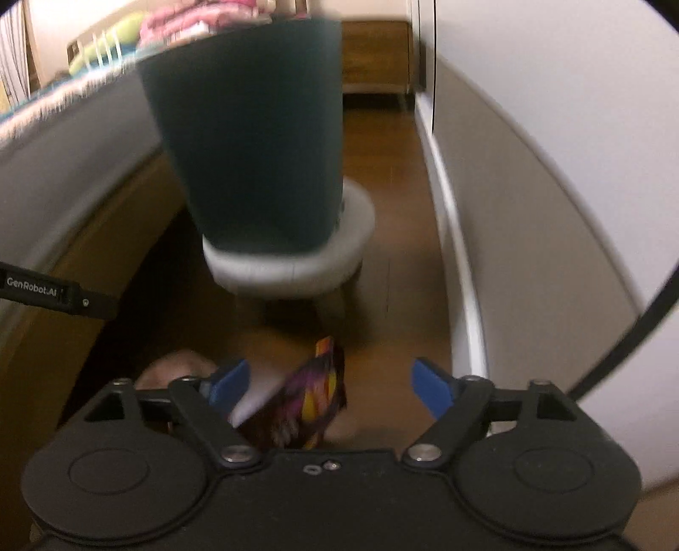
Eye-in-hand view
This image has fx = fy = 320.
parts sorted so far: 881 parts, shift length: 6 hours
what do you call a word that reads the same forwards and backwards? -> it's called a palindrome, like 'level'.
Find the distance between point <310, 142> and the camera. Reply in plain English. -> Around 27.7 cm.
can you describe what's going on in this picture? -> an open gripper with blue tips points down a narrow gap beside a bed, where a colorful wrapper lies on the brown floor near a dark bin sitting on a white stool.
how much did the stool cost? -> i can't tell the stool's price from a photo.
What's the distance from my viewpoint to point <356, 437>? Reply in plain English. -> I'd say 42.4 cm.
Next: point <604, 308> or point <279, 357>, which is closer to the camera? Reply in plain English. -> Point <604, 308> is the nearer one.
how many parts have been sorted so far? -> 881 parts have been sorted so far.
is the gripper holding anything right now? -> no, it looks empty
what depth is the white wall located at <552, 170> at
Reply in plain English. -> 18.7 cm, roughly.
